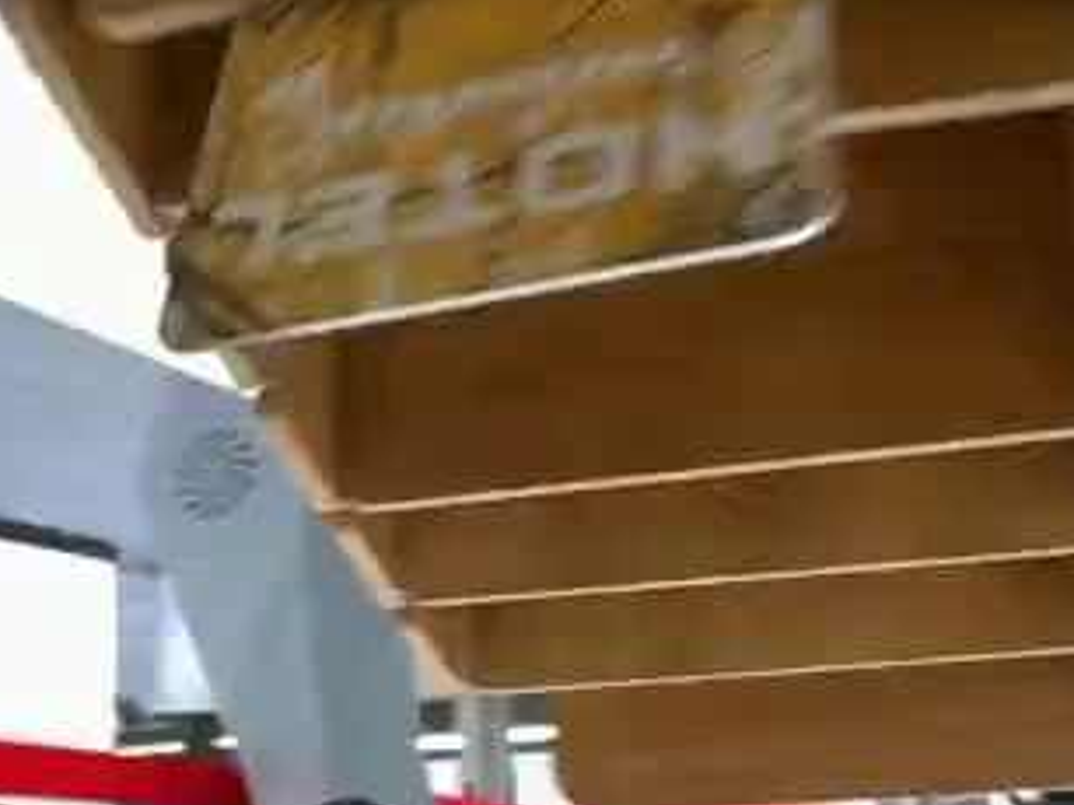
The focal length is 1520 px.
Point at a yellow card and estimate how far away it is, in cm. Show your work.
Position in the image: (523, 124)
Opposite edges: (195, 180), (835, 63)
Size in the image = sqrt((835 - 195)**2 + (180 - 63)**2) = 651 px
Physical size ~ 5.4 cm
Depth = focal length * physical size / size in the image = 1520 * 5.4 / 651 = 12.6 cm
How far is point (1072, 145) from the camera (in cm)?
19.0
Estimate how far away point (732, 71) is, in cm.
11.6
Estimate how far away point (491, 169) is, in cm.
11.8
